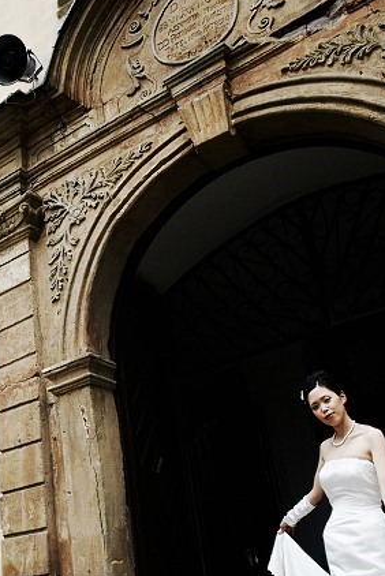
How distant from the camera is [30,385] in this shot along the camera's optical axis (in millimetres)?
4496

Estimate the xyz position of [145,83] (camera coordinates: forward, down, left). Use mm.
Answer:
(4826, -1451, 357)

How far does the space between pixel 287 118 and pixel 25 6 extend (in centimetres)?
338

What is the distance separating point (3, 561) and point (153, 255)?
2.59 metres

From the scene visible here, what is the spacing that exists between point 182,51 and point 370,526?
332 centimetres

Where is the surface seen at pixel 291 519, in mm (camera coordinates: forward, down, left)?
(3352, 1167, -484)

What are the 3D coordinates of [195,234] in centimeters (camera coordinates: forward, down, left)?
(568, -44, -1)

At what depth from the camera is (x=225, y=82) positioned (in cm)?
440

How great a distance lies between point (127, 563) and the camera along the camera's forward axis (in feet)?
13.2

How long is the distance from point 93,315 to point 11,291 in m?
0.76

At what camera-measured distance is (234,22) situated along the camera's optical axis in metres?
4.56

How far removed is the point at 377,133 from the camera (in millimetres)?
3957

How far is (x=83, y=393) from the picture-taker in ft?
14.1

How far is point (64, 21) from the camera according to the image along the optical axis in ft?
16.5

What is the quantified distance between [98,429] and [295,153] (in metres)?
2.59

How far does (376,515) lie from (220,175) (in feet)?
8.72

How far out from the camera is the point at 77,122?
5.05 m

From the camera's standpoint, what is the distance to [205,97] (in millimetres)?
4412
